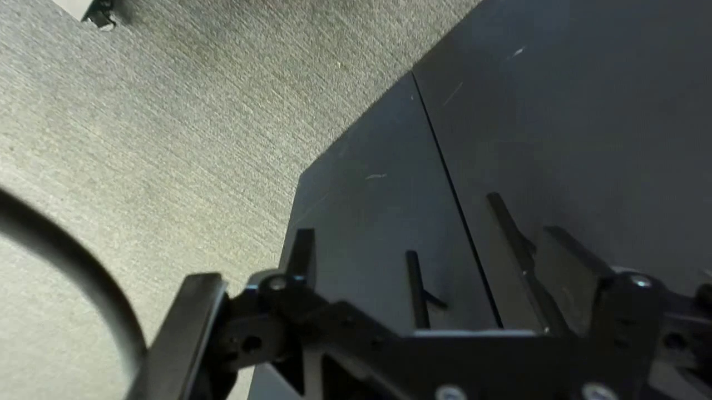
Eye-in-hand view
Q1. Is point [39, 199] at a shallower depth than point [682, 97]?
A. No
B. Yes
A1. A

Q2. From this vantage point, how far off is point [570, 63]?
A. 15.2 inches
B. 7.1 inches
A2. A

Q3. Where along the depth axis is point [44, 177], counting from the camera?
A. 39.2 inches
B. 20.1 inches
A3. A

